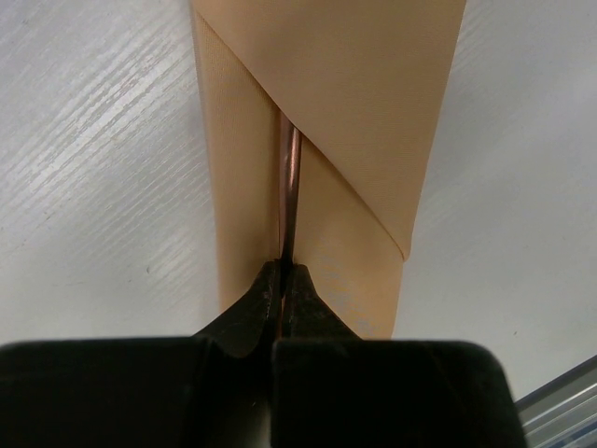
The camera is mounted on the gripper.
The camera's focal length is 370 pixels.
Is it pixel 259,15 or pixel 550,53 that's closer to the camera? Tell me briefly. Pixel 259,15, it seems.
